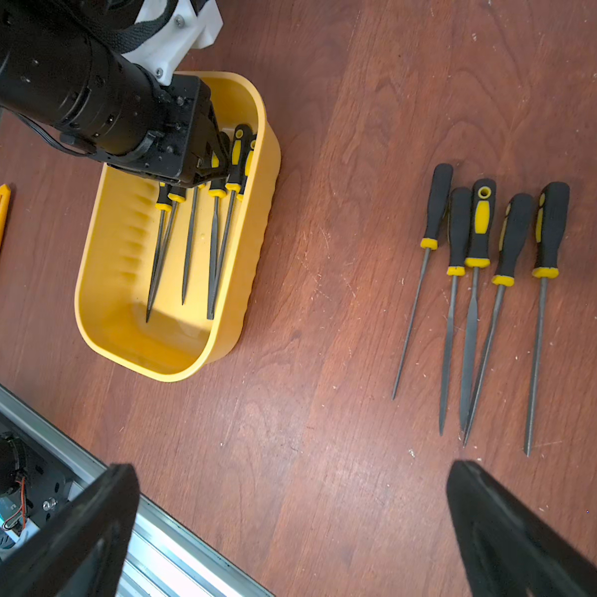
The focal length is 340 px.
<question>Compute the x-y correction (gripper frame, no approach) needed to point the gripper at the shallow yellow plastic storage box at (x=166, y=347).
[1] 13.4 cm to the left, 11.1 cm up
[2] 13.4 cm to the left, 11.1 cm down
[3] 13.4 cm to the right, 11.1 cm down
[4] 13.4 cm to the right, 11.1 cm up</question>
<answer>[2] 13.4 cm to the left, 11.1 cm down</answer>
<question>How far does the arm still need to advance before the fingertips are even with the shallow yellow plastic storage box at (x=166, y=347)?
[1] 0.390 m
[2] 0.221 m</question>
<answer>[2] 0.221 m</answer>
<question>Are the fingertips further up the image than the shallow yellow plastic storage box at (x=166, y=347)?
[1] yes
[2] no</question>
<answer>[2] no</answer>
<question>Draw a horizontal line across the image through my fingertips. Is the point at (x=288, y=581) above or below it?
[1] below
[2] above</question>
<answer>[1] below</answer>
